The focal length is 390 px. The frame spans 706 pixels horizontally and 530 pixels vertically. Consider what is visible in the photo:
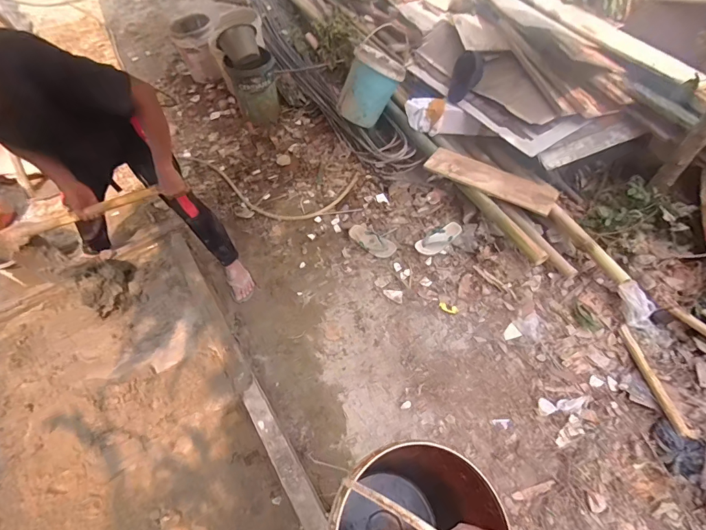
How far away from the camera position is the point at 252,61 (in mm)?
2331

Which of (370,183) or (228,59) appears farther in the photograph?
(228,59)

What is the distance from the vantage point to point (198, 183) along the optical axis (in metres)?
2.27

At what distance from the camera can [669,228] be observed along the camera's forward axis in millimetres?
1552

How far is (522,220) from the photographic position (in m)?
1.72

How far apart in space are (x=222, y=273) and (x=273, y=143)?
973 mm

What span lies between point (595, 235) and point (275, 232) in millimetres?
1523

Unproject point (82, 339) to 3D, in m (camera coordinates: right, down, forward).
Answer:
(-1.124, 0.308, 1.645)

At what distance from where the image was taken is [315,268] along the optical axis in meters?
1.89

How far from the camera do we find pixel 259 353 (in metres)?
1.61

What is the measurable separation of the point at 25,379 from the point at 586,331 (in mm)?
2251

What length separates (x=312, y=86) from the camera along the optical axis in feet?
8.63

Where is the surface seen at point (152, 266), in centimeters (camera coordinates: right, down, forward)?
(-93.7, 0.5, 183.2)

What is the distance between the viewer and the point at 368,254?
1868 millimetres

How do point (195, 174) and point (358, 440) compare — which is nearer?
point (358, 440)

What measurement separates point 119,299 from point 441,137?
174.1cm

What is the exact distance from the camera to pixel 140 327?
1.65 meters

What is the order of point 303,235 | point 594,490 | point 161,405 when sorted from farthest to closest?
1. point 303,235
2. point 161,405
3. point 594,490

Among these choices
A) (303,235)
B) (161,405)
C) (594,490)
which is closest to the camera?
(594,490)

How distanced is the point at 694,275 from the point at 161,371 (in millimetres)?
2175

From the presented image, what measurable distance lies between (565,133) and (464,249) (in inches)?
26.35

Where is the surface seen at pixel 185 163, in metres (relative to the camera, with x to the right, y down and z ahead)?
(-1.027, -0.624, 2.389)
